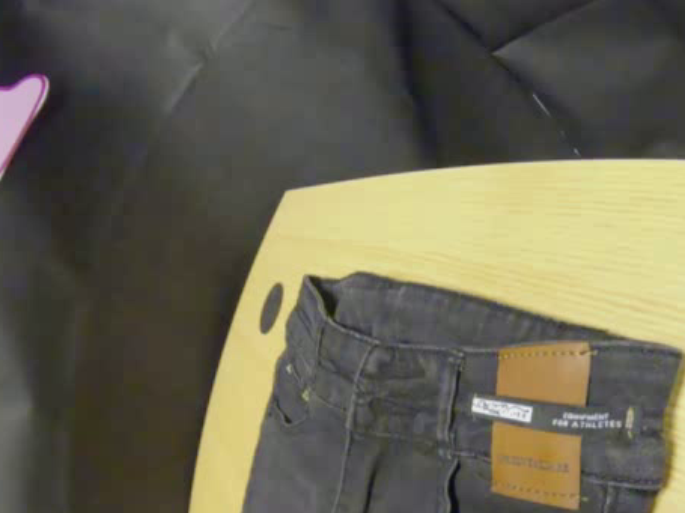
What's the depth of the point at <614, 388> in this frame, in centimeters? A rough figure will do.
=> Its depth is about 12 cm.
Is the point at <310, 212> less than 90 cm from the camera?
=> Yes
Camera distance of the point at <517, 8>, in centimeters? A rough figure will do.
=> It's roughly 59 cm from the lens.
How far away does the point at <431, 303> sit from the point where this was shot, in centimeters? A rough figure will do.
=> Roughly 22 cm from the viewpoint.
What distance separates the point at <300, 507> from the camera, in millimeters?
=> Close to 267 mm.
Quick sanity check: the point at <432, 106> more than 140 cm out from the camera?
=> No
